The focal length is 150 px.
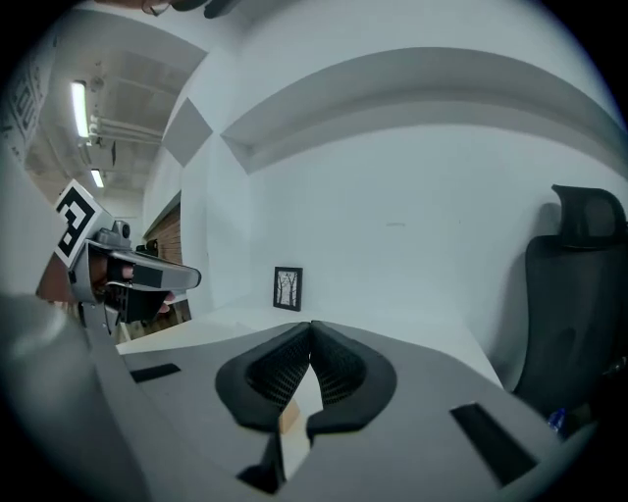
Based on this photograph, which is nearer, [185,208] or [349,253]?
[349,253]

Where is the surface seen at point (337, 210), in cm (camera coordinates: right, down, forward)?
(7.5, -12.2, 44.5)

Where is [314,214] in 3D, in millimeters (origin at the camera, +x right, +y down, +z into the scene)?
(6, -118, 481)

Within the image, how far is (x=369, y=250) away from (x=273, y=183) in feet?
1.44

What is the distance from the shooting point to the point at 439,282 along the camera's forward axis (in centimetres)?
32.3

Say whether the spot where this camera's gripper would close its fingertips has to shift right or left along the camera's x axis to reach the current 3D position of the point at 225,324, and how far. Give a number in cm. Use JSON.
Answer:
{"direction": "left", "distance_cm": 26.7}

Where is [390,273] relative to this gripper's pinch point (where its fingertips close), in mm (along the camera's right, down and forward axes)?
(223, 12, 280)

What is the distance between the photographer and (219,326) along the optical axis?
0.38m

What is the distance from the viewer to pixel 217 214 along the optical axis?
0.51 metres

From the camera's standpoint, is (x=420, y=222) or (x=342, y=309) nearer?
(x=420, y=222)

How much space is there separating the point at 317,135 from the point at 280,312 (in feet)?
2.10

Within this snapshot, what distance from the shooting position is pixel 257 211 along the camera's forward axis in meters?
0.60

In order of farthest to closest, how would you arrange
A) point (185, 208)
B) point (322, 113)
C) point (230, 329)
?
1. point (185, 208)
2. point (322, 113)
3. point (230, 329)

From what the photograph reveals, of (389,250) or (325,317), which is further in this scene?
(325,317)

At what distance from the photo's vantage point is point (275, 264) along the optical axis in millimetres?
576

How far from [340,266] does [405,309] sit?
23.1 centimetres

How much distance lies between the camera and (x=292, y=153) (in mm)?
501

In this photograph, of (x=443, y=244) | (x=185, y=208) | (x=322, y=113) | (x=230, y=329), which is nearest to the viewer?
(x=443, y=244)

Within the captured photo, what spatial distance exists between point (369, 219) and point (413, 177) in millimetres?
169

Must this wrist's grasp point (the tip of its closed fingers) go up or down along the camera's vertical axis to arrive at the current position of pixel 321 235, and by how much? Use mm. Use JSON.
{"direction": "up", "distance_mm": 98}

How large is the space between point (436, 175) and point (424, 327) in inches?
16.72

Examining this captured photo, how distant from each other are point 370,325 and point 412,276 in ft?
0.61

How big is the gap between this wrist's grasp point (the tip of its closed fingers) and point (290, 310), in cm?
44.0

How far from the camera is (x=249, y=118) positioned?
1.394 ft

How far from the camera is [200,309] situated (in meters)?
0.58

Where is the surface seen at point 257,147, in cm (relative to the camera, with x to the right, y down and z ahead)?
(-25.4, -47.3, 58.5)

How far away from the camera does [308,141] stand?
468mm
